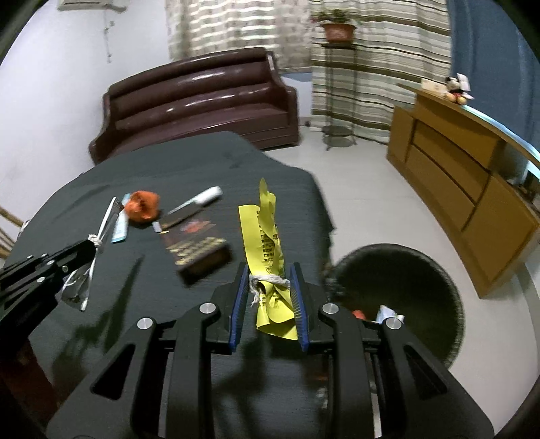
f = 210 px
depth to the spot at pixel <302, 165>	1472mm.
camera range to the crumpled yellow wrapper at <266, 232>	113mm.
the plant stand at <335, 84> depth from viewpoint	1537mm.
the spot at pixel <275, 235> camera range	115mm.
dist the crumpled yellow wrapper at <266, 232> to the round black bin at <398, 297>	342mm.
